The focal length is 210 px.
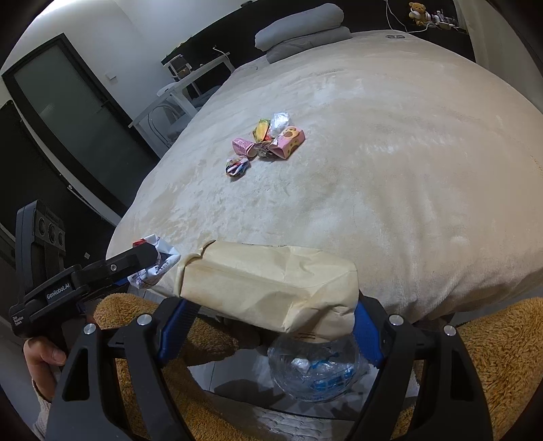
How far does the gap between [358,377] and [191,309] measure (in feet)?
1.75

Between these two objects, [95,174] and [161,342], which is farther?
[95,174]

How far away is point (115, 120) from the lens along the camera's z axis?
1.18 meters

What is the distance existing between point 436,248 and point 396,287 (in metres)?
0.07

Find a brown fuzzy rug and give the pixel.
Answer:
(485, 366)

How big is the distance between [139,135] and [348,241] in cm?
177.5

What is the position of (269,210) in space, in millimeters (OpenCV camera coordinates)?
(1, -22, 321)

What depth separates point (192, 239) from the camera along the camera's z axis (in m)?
0.37

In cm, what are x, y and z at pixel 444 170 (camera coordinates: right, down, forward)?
(25.1, -7.9, 21.1)

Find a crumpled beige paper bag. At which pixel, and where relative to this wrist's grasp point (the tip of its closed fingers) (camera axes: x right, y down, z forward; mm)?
[268, 284], offset (-1, -12, -44)

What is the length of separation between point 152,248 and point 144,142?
5.641 ft

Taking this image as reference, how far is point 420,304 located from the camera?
18.0 cm

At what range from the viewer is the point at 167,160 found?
2.209 feet

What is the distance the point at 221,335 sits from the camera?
1.599 feet

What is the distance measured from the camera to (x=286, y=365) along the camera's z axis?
0.52 m

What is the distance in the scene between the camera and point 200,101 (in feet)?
5.37

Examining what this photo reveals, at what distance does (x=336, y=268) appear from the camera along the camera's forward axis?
92 millimetres

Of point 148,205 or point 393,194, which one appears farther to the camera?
point 148,205

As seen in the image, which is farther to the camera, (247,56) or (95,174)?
(247,56)

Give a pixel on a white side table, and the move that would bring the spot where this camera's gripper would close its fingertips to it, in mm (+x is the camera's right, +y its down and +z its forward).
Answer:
(183,84), offset (-547, -932, 894)

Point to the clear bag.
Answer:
[316, 369]
